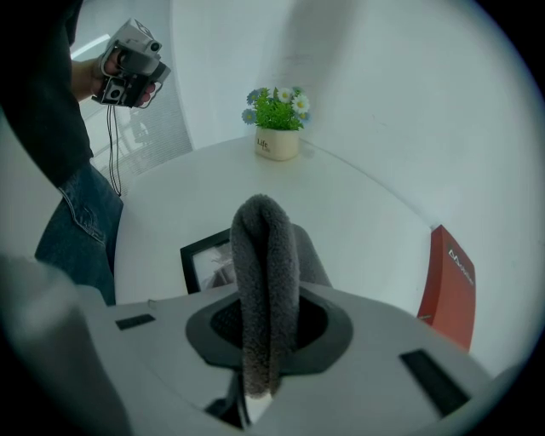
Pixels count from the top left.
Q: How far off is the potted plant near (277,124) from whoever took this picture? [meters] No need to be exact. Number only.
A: 0.28
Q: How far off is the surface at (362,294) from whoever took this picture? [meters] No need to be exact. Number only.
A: 0.13
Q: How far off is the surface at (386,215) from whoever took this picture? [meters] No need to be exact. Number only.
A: 0.21
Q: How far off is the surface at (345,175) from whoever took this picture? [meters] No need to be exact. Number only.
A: 0.30
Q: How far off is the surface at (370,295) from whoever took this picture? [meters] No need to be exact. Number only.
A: 0.13
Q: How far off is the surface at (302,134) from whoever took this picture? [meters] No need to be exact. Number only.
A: 0.43
